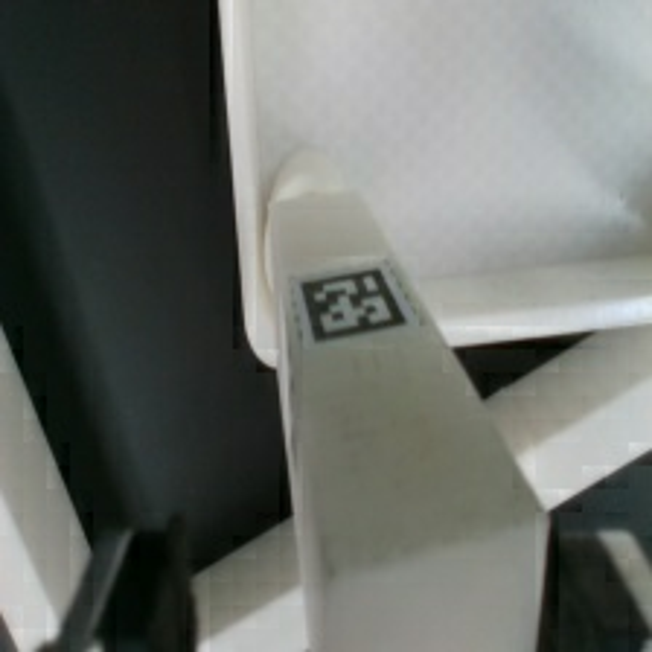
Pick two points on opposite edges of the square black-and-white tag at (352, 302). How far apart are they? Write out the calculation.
Physical size ≈ 2.3 cm
Endpoints: (302, 312), (402, 293)
Apparent size = √((402 − 302)² + (312 − 293)²) = 102 px
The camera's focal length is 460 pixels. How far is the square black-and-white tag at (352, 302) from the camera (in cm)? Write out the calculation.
Distance = focal length × physical size ÷ apparent size = 460 × 2.3 ÷ 102 = 10.4 cm
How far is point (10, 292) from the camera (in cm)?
19.3
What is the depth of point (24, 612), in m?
0.193
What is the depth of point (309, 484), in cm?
7.0
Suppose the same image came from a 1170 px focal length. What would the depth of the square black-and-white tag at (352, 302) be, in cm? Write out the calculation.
Distance = focal length × physical size ÷ apparent size = 1170 × 2.3 ÷ 102 = 26.4 cm
